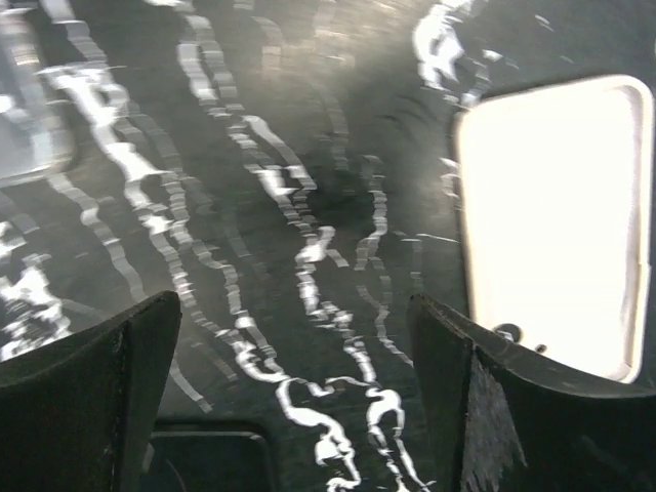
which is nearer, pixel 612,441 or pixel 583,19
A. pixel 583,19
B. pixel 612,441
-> B
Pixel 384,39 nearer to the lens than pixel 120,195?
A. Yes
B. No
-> A
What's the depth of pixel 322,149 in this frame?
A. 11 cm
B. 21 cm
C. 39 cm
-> B
